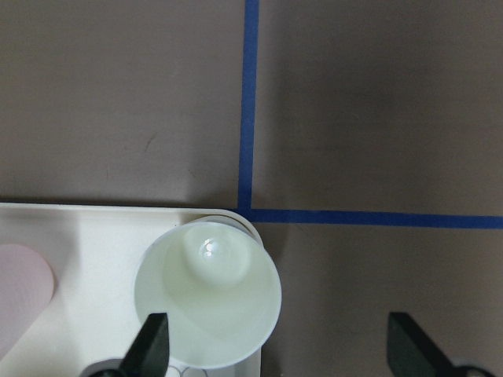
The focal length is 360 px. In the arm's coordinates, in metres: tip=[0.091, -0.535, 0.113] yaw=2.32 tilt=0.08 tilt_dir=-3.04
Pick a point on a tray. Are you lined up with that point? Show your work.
Tray: at (93, 245)
Spot straight below the gripper: (274, 293)
Gap right in the image ≈ -0.124 m
Gap up in the image ≈ 0.015 m
Image right, in the arm's axes = (cos(yaw), sin(yaw)) = (cos(2.32), sin(2.32)) = (-0.681, 0.732)
Image up, in the arm's axes = (-sin(yaw), cos(yaw)) = (-0.732, -0.681)
Move = gap right * image right + gap up * image up = -0.124 * (-0.681, 0.732) + 0.015 * (-0.732, -0.681) = (0.073, -0.101) m
New position = tip + move = (0.091, -0.535) + (0.073, -0.101) = (0.164, -0.636) m
Length of the move = sqrt(0.073^2 + (-0.101)^2) = 0.125 m
Lined up (within 0.02 m)? 0.125 >= 0.02, so no
